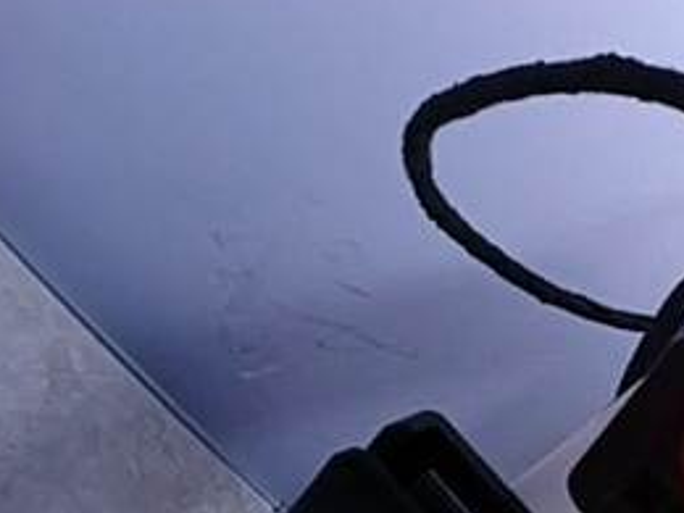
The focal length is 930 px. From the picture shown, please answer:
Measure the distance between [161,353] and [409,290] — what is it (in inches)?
9.01

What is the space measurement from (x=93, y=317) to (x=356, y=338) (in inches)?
9.49

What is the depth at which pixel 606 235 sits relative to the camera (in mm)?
694

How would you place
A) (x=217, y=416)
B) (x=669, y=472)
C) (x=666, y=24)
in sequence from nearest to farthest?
(x=669, y=472) < (x=666, y=24) < (x=217, y=416)

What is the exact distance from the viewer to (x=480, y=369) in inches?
29.18

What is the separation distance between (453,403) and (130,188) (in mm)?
327

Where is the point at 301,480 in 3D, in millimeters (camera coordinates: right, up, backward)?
(-35, -195, -798)

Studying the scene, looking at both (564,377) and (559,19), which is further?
(564,377)

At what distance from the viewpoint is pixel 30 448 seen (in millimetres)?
571

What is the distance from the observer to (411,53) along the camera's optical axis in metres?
0.701

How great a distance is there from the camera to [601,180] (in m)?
0.686

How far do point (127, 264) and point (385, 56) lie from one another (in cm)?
28.6

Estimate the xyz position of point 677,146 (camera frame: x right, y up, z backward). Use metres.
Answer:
(0.252, 0.085, -0.667)

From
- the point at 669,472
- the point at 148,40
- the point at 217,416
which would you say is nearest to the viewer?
the point at 669,472

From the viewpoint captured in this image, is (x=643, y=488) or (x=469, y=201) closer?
(x=643, y=488)

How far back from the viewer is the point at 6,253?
28.03 inches

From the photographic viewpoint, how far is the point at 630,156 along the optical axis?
678 millimetres

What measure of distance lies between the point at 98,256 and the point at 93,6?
0.218 meters

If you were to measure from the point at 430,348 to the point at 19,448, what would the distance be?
0.336 m

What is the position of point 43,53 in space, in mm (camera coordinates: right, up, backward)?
(-259, 179, -772)

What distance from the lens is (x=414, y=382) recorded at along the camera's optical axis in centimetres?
75.6

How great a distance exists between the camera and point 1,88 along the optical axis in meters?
0.789

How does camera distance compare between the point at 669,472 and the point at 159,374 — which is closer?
the point at 669,472
